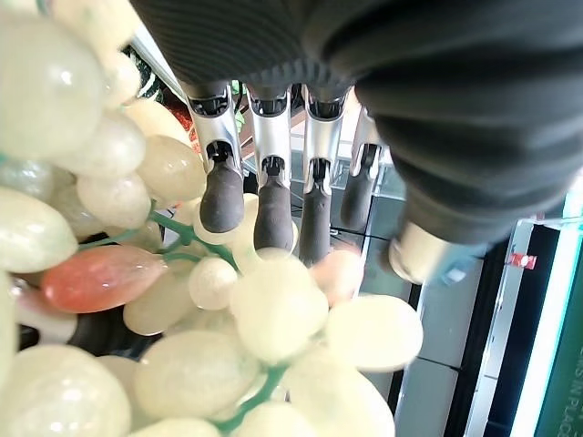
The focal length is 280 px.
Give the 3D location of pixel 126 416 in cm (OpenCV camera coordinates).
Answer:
(-4.5, 4.8, 7.5)

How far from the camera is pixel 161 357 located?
85 mm

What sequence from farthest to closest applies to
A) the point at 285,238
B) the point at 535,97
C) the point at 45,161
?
1. the point at 285,238
2. the point at 45,161
3. the point at 535,97

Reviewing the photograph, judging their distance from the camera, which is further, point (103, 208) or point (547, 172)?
point (103, 208)

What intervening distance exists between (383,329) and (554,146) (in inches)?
2.59

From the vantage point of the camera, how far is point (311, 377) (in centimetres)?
9.0

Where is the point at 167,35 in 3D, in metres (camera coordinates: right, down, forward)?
(-0.031, -0.048, 0.068)

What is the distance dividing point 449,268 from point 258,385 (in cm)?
8.8

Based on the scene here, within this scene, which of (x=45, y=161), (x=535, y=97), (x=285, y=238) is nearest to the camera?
(x=535, y=97)

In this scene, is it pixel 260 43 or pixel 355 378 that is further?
pixel 355 378

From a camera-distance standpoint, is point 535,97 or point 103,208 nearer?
point 535,97

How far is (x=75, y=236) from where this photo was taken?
0.100 m

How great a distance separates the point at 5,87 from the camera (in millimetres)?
61

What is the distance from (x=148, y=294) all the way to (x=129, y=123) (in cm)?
6.6

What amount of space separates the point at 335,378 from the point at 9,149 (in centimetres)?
10.9

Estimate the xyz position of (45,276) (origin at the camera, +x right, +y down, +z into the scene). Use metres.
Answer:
(-0.085, 0.013, 0.095)

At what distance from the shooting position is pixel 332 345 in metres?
0.094

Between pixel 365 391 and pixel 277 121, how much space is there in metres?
0.108

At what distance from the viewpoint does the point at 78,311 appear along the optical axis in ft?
0.339

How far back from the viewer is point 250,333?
0.085 metres

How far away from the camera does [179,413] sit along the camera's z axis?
8.0 cm

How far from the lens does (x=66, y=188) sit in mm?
97

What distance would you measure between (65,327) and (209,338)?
58 mm
